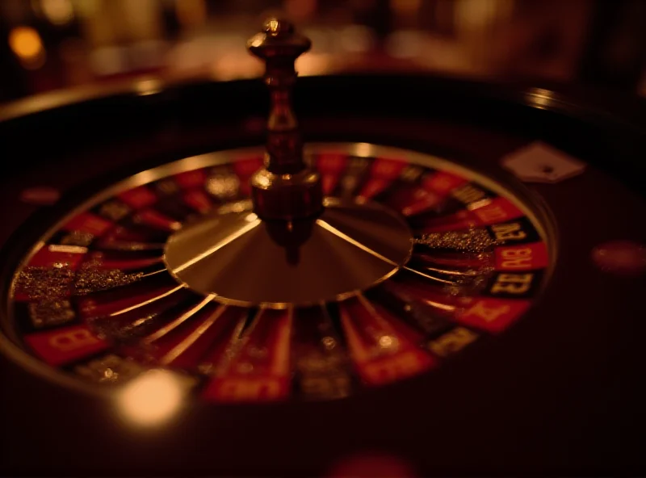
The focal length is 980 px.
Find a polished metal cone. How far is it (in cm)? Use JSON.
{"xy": [288, 254], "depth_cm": 99.5}
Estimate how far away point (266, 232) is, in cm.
103.1
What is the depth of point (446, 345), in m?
0.86
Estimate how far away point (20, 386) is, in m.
0.78
